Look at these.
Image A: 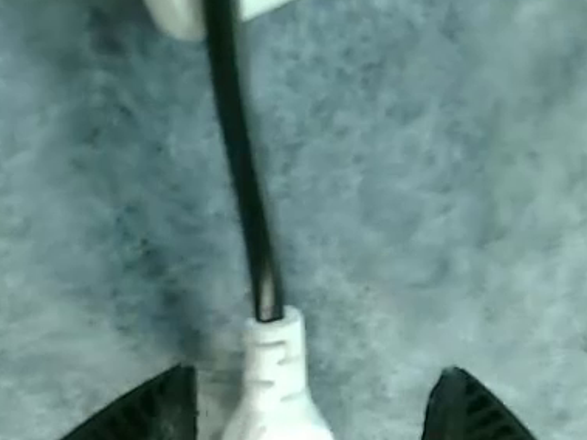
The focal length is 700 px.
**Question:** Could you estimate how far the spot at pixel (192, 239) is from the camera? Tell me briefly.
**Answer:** The depth is 4.6 inches.

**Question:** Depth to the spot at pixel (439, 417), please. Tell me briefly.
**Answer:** 4.5 inches.

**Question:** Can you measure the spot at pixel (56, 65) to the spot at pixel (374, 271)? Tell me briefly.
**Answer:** Best guess: 2.5 inches.

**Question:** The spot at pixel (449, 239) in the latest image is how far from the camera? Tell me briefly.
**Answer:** 5.0 inches or so.

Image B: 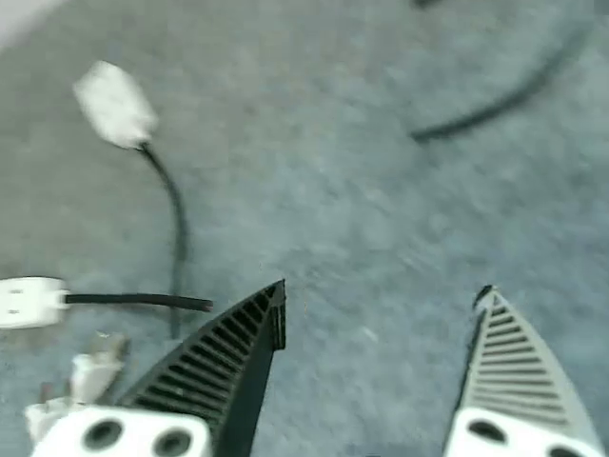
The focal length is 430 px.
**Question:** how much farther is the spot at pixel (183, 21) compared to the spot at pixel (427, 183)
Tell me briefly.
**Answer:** My estimate is 3.6 inches.

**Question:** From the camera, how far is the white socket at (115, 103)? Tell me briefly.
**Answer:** About 10.1 inches from the camera.

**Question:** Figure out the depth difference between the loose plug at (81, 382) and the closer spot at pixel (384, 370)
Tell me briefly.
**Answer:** Depth difference is 1.7 inches.

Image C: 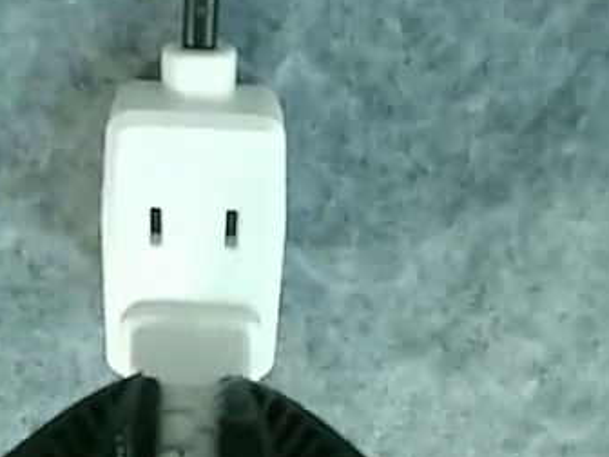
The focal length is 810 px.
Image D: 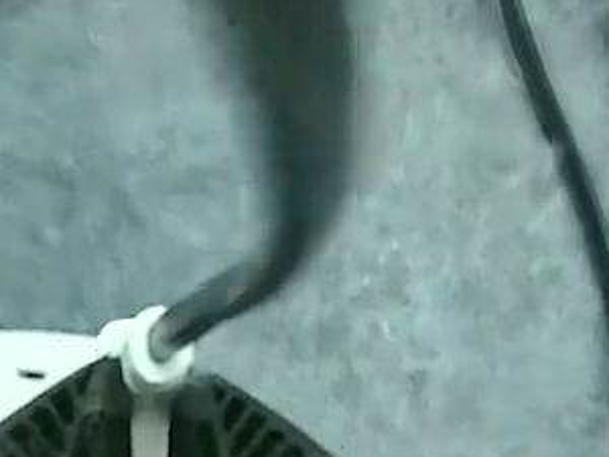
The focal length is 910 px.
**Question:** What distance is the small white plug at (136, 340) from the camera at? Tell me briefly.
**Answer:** Roughly 5.0 inches.

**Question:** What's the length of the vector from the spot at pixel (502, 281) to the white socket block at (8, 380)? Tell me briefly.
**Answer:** roughly 4.1 inches

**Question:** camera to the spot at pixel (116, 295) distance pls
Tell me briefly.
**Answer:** The camera is 7.9 inches from the spot at pixel (116, 295).

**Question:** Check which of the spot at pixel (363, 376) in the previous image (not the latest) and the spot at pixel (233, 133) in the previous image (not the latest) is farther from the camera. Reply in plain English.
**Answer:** the spot at pixel (363, 376) in the previous image (not the latest)

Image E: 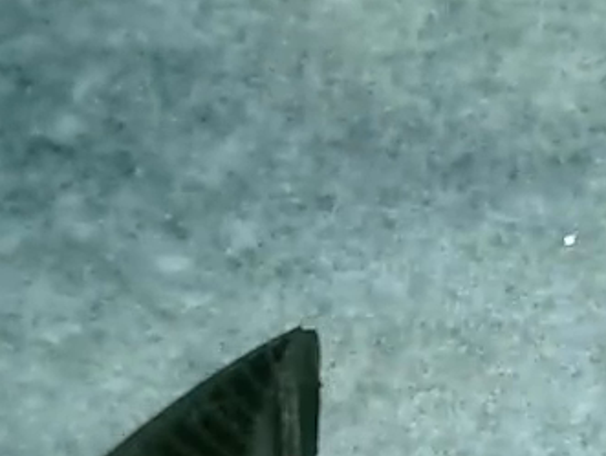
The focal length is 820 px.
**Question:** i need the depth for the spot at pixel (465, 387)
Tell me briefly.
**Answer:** Somewhere near 6.1 inches.

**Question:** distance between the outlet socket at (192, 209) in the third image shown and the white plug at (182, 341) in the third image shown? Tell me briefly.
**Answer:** That's roughly 0.9 inches.

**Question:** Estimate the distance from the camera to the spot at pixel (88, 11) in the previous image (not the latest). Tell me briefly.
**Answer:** 8.5 inches from the camera.

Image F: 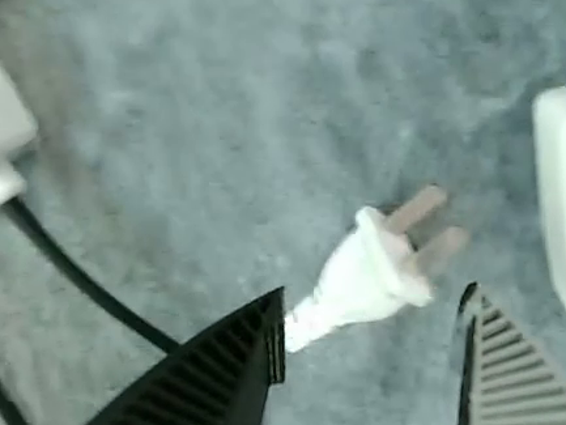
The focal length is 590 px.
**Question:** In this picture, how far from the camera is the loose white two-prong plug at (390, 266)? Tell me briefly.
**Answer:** The depth is 4.9 inches.

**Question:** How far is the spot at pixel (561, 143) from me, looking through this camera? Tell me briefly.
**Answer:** 4.2 inches, roughly.

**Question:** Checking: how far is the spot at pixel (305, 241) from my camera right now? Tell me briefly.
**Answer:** Its depth is about 5.6 inches.

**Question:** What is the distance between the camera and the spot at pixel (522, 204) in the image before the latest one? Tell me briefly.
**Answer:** Somewhere near 5.9 inches.

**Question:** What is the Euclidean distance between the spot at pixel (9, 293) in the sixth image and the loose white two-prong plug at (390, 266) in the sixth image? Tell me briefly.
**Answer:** I get 4.2 inches.

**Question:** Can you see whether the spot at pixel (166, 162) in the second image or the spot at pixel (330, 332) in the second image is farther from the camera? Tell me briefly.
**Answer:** Farther: the spot at pixel (166, 162) in the second image

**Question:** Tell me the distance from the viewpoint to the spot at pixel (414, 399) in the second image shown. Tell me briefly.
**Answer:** That's 6.7 inches.

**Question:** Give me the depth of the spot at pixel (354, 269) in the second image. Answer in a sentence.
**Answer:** The camera is 7.5 inches from the spot at pixel (354, 269) in the second image.

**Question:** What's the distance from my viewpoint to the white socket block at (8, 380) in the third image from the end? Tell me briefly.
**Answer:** I'd estimate 7.1 inches.

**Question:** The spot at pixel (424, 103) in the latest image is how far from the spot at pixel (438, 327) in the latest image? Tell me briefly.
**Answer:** approx 2.2 inches

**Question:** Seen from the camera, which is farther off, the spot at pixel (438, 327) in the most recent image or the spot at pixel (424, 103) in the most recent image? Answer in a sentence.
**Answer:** That would be the spot at pixel (438, 327) in the most recent image.

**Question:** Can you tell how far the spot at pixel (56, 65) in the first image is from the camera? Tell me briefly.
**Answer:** 4.1 inches, roughly.

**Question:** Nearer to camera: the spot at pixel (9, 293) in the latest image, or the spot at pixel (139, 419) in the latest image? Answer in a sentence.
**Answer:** The spot at pixel (139, 419) in the latest image is closer to the camera.

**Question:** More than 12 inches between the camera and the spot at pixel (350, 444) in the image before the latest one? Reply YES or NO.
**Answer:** NO

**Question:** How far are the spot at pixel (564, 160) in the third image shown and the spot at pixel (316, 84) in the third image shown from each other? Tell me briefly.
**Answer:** Estimated: 1.6 inches.

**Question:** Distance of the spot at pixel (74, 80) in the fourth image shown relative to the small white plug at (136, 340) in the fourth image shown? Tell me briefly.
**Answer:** About 4.0 inches, straight-line.

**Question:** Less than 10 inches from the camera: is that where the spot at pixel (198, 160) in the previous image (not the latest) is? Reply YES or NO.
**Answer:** YES

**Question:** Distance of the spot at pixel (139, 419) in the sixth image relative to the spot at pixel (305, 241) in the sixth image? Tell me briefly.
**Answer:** It's about 2.5 inches.

